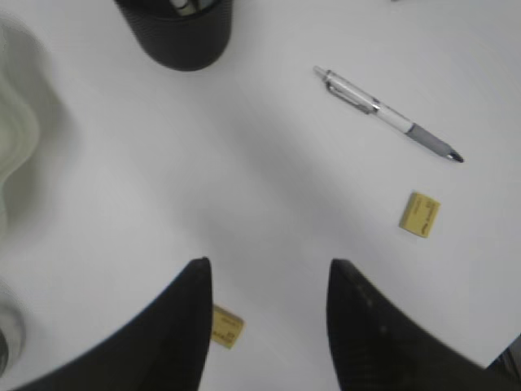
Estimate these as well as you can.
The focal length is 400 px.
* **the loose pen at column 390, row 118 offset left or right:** right by 10.4 cm
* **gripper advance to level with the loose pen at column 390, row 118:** 23.4 cm
